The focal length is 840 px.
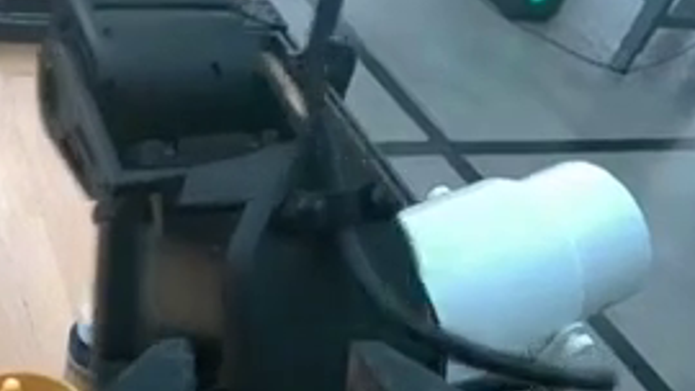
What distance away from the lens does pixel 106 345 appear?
0.278 m

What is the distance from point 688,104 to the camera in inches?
132.97

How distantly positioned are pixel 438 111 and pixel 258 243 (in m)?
2.556

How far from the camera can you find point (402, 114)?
2.684 metres

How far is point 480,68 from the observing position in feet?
10.164

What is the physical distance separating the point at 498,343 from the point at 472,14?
3.139 meters

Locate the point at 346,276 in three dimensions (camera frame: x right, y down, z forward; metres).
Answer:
(-0.001, 0.022, 0.229)

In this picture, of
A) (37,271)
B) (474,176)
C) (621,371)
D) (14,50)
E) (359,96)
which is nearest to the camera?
(37,271)

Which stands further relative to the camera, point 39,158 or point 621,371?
point 621,371

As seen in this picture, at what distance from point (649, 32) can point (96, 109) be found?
130.94 inches

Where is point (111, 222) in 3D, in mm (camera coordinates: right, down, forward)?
(-77, 9, 266)

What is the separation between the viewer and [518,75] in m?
3.150

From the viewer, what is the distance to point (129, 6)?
293mm

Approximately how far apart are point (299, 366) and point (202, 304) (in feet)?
0.105

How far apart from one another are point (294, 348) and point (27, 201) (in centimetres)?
42.9

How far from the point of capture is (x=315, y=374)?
22.0cm

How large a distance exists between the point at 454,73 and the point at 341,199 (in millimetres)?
2821

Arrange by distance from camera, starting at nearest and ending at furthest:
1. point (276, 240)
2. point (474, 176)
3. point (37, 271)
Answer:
point (276, 240) < point (37, 271) < point (474, 176)

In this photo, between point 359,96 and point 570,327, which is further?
point 359,96

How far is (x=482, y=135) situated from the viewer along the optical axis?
2716 mm

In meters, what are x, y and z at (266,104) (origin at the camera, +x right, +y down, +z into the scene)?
(-0.029, -0.031, 0.293)

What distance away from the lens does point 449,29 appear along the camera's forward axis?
329.9 cm

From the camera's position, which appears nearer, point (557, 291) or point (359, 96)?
point (557, 291)
